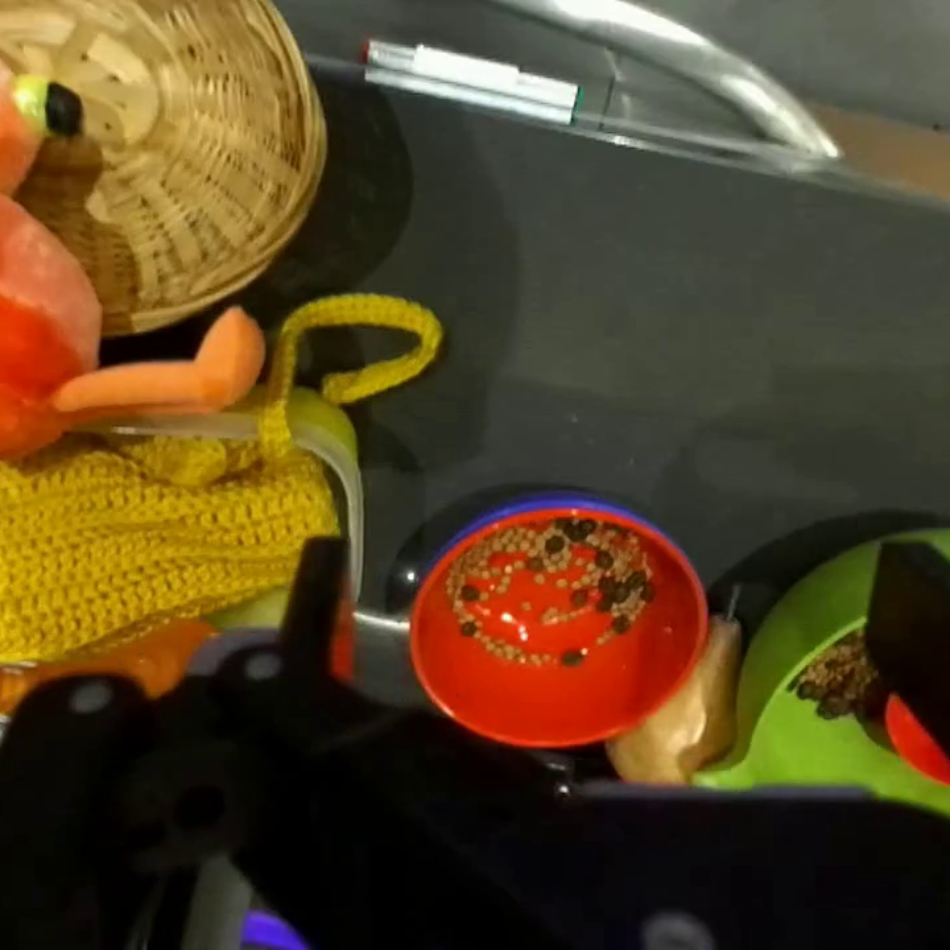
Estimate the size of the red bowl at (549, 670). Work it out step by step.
True size ≈ 13.9 cm
Opposite edges: (411, 626), (706, 626)
Size in the image = 706 - 411 = 295 px
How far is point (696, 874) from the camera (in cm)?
7.9
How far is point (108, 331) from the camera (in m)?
0.395
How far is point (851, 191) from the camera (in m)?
0.404
